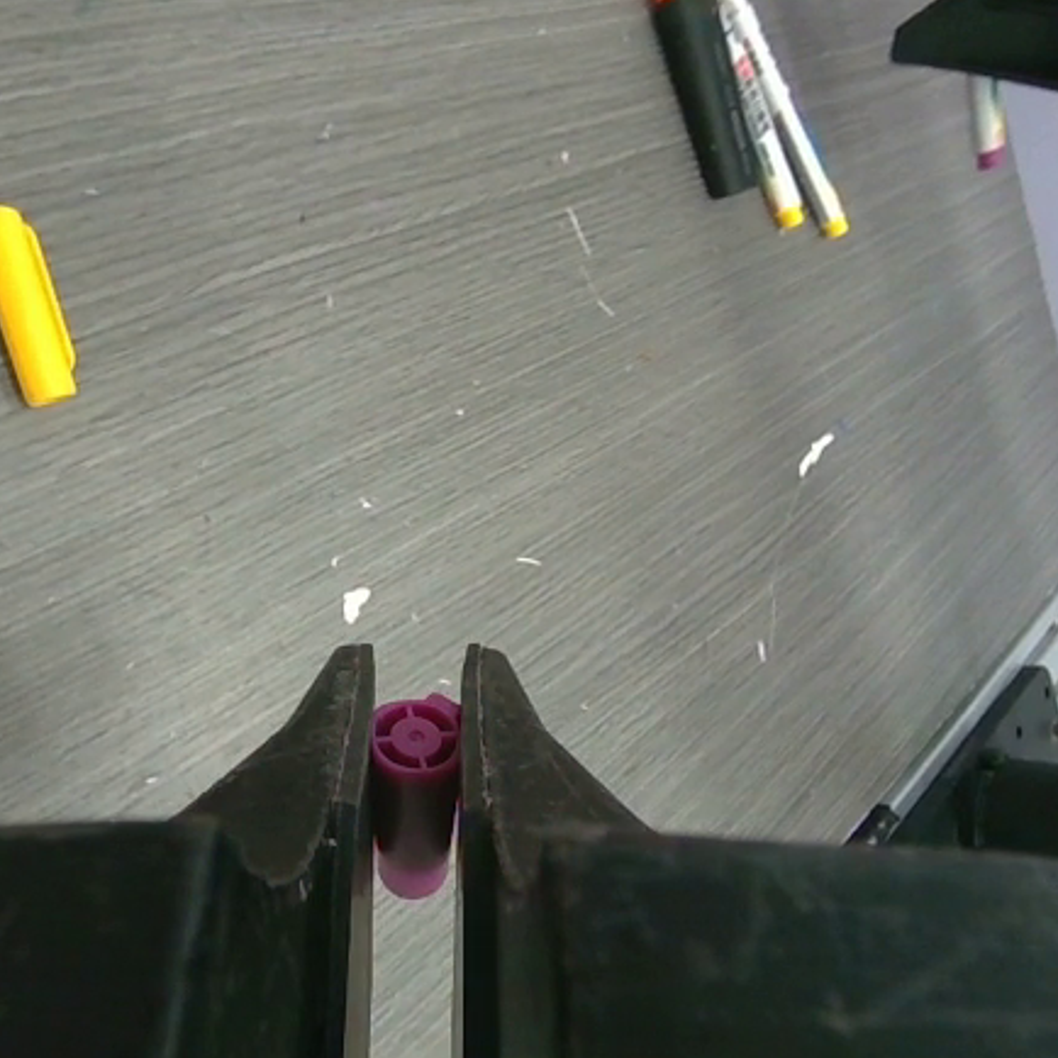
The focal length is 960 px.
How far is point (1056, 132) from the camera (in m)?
0.550
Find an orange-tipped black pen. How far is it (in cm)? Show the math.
Location: (691, 28)
Edges: (673, 90), (735, 76)
Size in the image = √((735 − 673)² + (90 − 76)²) = 64 px
True size ≈ 2.3 cm
Depth = focal length × true size / size in the image = 960 × 2.3 / 64 = 34.5 cm
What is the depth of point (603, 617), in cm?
31.5
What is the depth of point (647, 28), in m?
0.348
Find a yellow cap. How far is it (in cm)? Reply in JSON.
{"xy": [8, 252], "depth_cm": 19.9}
